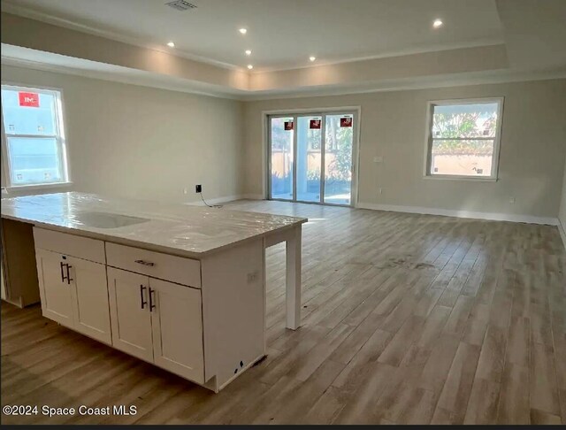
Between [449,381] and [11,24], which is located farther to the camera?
[11,24]

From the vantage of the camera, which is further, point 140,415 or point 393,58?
point 393,58

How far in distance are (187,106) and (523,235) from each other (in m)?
6.50

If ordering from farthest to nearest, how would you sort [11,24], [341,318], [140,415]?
[11,24]
[341,318]
[140,415]

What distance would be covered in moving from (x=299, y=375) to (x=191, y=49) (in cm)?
560

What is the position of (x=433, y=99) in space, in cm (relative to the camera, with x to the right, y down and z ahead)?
(284, -217, 735)

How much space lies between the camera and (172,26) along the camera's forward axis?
5121 millimetres

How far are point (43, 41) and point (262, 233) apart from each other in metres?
4.45

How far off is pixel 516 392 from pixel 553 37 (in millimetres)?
3842

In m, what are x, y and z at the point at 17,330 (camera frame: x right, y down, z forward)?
(-1.95, 0.85, 2.87)

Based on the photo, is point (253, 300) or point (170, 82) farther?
point (170, 82)

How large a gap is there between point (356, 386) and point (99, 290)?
1.66 meters

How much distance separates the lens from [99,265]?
2.38 metres

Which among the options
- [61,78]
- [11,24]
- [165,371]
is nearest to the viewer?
[165,371]

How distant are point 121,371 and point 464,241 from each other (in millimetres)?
4836

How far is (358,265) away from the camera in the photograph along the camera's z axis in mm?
4457

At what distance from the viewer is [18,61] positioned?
536 centimetres

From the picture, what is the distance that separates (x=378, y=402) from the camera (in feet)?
6.89

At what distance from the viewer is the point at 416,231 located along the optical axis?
20.5 feet

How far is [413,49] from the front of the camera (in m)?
6.27

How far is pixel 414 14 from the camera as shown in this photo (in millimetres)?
4652

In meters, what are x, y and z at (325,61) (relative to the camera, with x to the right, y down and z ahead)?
(0.78, -2.79, 7.11)

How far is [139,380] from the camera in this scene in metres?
2.28
